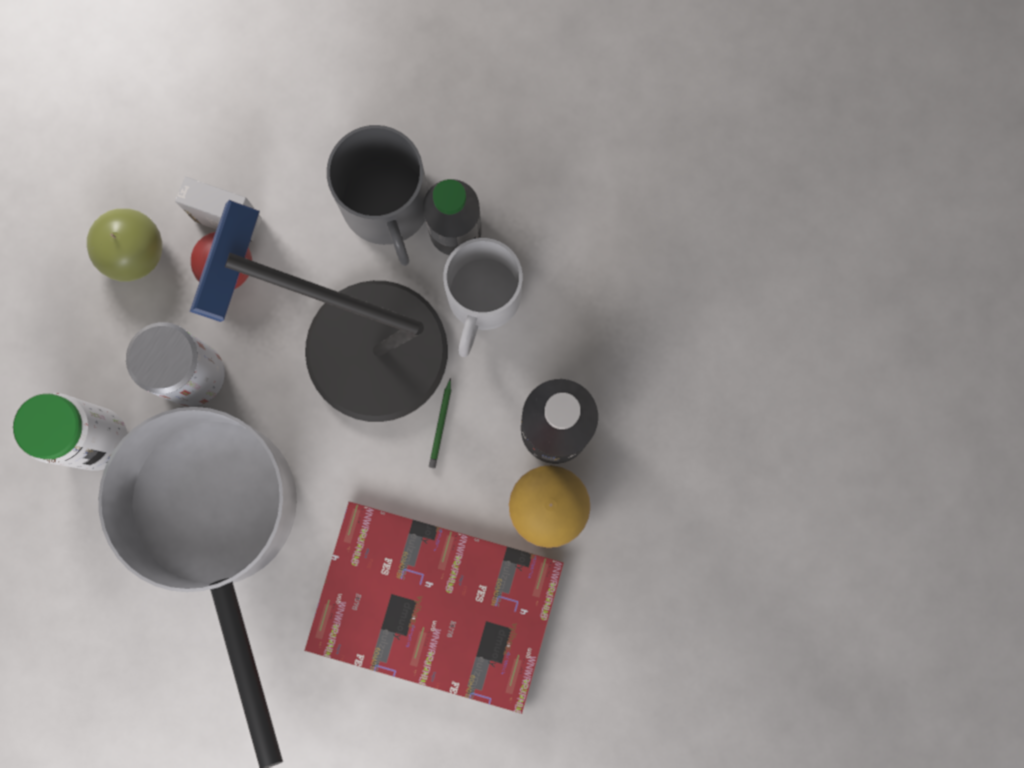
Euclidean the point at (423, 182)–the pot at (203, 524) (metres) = 0.4
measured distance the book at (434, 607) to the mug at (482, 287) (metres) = 0.3
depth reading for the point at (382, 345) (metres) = 1.2
